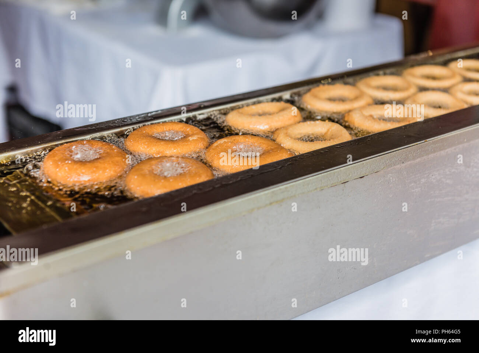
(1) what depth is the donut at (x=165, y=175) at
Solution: 76.2 centimeters
